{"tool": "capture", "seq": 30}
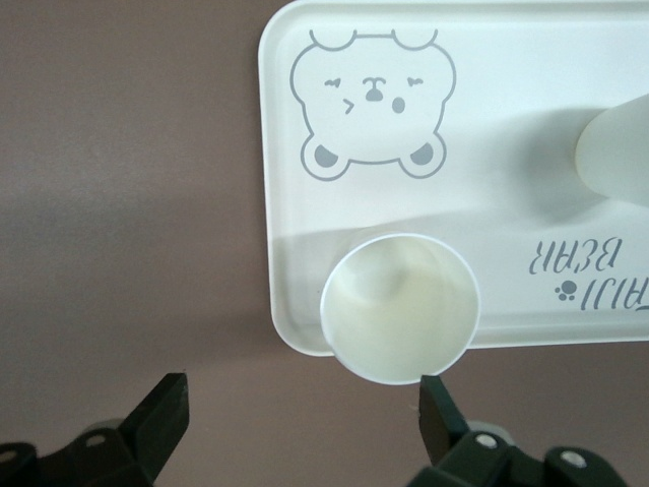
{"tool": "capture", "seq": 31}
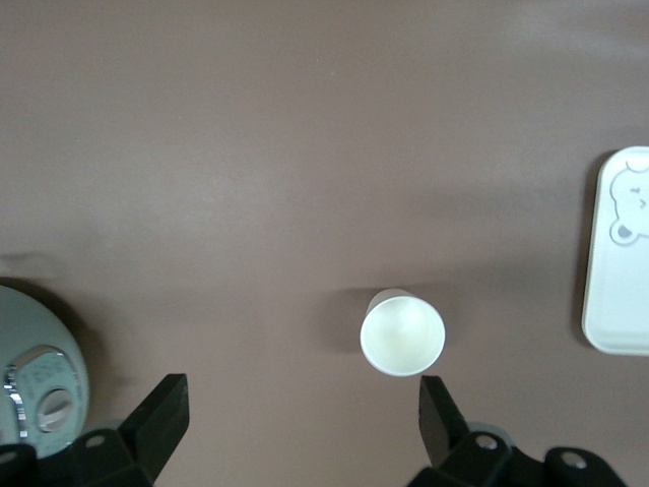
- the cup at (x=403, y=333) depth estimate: 437 millimetres
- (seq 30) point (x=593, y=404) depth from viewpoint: 296 millimetres
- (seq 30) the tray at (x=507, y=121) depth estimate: 253 millimetres
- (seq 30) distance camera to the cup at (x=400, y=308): 261 millimetres
